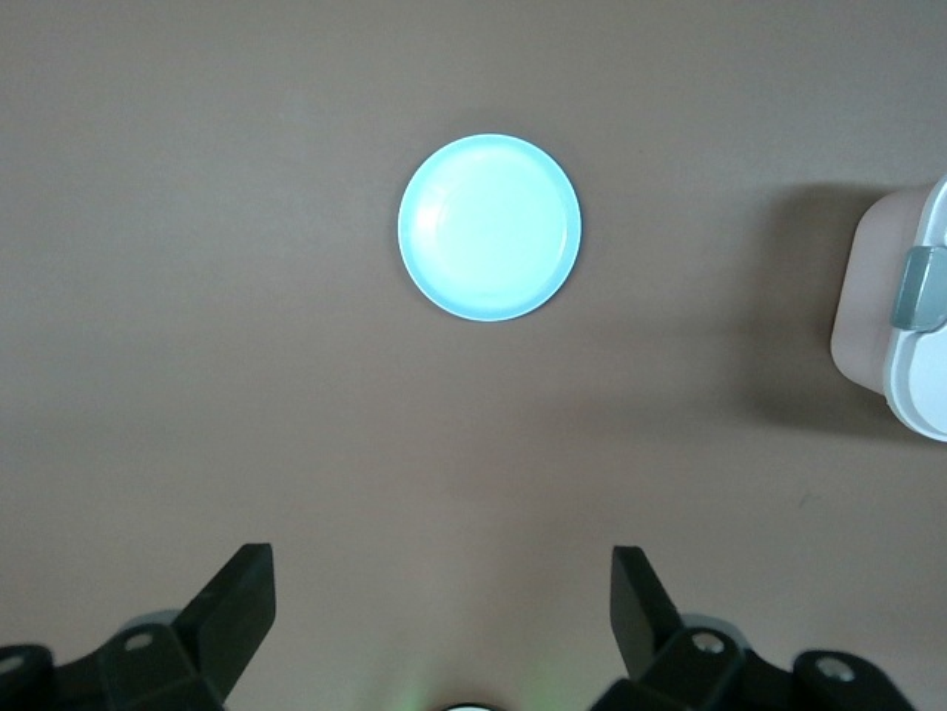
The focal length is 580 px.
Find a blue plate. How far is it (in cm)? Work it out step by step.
Position in the image: (489, 218)
Endpoints: (489, 135), (489, 320)
Size in the image = 320 - 135 = 185 px
True size ≈ 18.5 cm
Distance = focal length · true size / size in the image = 580 · 18.5 / 185 = 58.0 cm
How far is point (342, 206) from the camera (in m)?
0.60
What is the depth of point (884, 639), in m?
0.66
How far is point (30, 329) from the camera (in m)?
0.64
